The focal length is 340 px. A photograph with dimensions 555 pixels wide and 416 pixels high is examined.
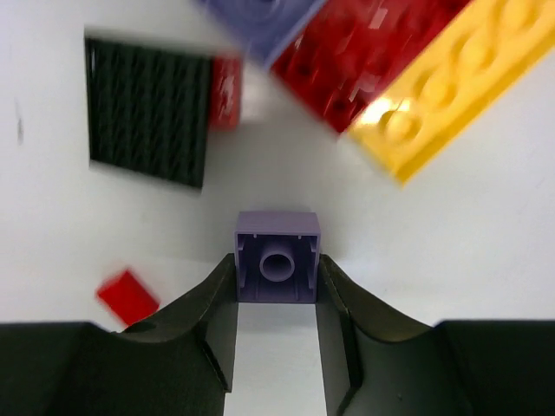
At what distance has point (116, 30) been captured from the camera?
0.385 ft

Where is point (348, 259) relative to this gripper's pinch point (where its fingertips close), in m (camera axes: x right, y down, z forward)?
(0.031, -0.001, 0.002)

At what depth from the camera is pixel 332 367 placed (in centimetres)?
9.7

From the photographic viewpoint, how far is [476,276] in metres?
0.154

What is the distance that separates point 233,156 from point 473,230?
0.348 feet

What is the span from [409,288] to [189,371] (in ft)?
0.401

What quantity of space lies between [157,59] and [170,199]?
0.053 m

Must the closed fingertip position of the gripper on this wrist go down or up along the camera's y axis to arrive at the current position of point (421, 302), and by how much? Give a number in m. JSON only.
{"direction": "down", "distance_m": 0.021}

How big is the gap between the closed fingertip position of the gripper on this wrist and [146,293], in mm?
64

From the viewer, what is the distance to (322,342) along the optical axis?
0.120 metres

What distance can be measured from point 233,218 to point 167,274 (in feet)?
0.137

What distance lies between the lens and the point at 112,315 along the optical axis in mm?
163

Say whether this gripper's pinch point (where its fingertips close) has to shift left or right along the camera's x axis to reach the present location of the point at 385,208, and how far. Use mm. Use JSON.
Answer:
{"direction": "right", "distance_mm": 45}

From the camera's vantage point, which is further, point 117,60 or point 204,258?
point 204,258

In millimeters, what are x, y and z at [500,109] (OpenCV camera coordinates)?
(81, -39, 127)

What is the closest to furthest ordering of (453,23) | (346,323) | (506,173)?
1. (346,323)
2. (453,23)
3. (506,173)

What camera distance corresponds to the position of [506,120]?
128 mm

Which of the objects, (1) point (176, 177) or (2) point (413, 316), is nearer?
(1) point (176, 177)

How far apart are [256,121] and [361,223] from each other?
0.060 metres

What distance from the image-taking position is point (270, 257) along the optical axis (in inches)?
5.35

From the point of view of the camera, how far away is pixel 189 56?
11.2 cm

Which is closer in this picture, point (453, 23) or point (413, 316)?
point (453, 23)

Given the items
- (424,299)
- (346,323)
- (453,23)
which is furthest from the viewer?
(424,299)

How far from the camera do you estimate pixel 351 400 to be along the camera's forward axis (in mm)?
74

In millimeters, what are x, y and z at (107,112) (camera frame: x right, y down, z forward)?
(-65, -37, 124)

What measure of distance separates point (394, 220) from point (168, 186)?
9.5cm

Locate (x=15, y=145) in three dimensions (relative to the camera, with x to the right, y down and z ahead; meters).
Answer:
(-0.106, -0.026, 0.132)
